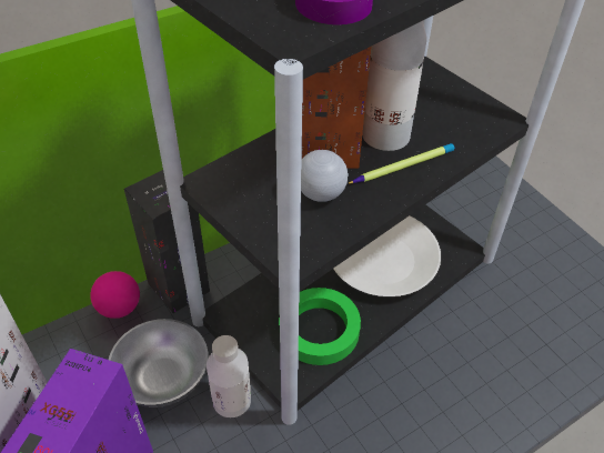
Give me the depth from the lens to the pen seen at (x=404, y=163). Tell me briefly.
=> I'd say 78.6 cm.
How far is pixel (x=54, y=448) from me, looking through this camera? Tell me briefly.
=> I'd estimate 63.1 cm.
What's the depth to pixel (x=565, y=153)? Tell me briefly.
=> 259.4 cm from the camera.
